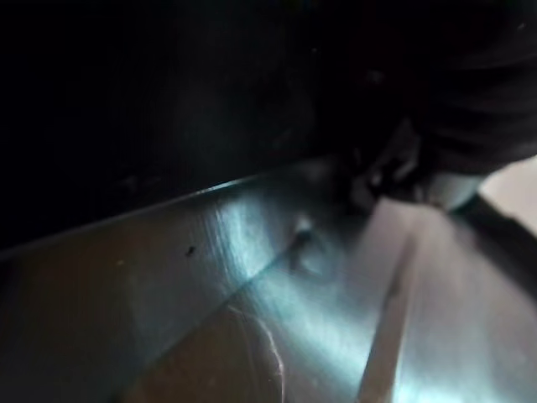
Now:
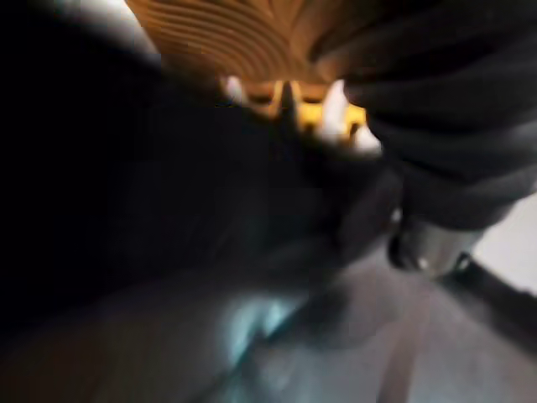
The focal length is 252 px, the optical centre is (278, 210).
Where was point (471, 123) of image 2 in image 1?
moved
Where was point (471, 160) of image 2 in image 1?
moved
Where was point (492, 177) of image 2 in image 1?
moved
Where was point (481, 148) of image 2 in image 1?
moved
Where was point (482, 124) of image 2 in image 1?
moved
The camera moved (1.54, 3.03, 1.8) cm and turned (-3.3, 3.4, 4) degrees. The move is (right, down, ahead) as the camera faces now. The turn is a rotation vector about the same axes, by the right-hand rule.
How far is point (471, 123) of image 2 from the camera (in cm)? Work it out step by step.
Match in image 1: it moved, so can't triangulate
Depth ≈ 6.3 cm
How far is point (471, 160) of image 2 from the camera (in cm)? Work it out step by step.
Match in image 1: it moved, so can't triangulate
Depth ≈ 6.5 cm
